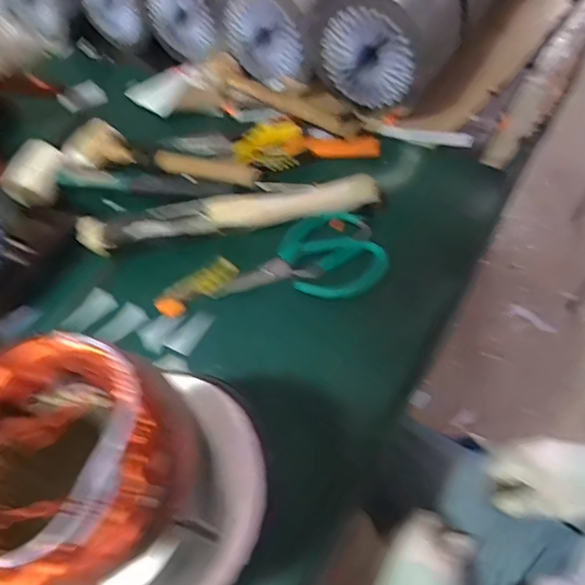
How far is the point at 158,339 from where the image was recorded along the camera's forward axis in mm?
495

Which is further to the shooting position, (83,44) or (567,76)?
(83,44)

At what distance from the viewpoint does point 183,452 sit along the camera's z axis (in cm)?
28.9

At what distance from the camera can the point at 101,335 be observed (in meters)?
0.51

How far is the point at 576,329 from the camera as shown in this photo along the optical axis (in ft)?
4.12

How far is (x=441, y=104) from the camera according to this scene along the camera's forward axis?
66.9 centimetres

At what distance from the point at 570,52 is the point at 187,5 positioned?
1.814 ft

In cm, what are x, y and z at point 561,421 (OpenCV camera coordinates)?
(64.0, 30.6, 114.7)

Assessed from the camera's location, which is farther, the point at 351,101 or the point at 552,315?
the point at 552,315

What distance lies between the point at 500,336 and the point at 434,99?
0.80m

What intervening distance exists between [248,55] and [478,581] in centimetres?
73.1

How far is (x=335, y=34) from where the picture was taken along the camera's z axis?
0.60 m

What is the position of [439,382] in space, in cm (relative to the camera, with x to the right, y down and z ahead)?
(37.2, 22.8, 122.1)

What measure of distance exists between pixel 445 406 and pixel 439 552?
0.75 metres

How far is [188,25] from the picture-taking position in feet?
2.45

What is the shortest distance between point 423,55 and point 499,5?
0.27 metres

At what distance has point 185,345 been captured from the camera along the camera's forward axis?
0.48m

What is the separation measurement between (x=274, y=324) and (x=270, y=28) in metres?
0.43

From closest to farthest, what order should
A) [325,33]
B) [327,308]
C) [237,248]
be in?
[327,308], [237,248], [325,33]

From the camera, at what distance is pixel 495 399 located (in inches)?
47.27

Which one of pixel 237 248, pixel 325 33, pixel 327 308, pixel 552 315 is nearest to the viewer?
pixel 327 308

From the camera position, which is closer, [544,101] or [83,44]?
[544,101]

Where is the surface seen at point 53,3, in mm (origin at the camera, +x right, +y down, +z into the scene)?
(-411, -498, 831)
